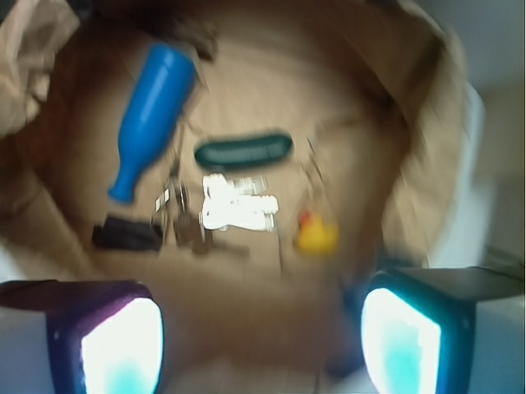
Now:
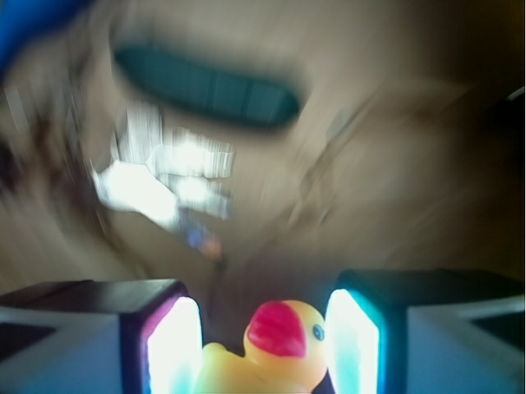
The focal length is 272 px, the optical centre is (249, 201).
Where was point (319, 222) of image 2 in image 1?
[323, 193]
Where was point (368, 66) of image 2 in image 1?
[314, 106]
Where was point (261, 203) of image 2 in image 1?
[290, 196]
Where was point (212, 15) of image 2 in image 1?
[228, 115]
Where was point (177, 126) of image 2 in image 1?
[234, 178]
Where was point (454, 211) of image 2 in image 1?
[388, 158]
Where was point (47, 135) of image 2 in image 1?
[171, 208]
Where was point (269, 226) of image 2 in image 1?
[299, 206]
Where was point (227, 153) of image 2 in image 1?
[263, 179]
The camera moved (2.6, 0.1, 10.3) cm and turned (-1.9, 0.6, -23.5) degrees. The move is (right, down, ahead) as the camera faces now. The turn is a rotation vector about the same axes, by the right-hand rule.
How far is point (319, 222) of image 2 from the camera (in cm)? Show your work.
Same point in image 1: (323, 193)
Lens distortion: small
Corrected for the turn = (323, 193) rotated by (1.9, -0.6, 23.5) degrees = (319, 214)
Parallax in y = 214 − 222 = -8 px, too small to triangulate
Depth by eye ≈ 12.1 cm
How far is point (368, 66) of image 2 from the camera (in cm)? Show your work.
Same point in image 1: (314, 106)
Lens distortion: small
Corrected for the turn = (314, 106) rotated by (1.9, -0.6, 23.5) degrees = (346, 130)
Parallax in y = 130 − 66 = 64 px
Pixels from centre = 130 − 201 = -71 px
Depth = (focal length × move down − pixels from centre × move ahead) / parallax = (272 × 0.1 − (-71) × 10.3) / 64 = (27.2 − (-731.3)) / 64 = 758.5 / 64 = 11.9 cm
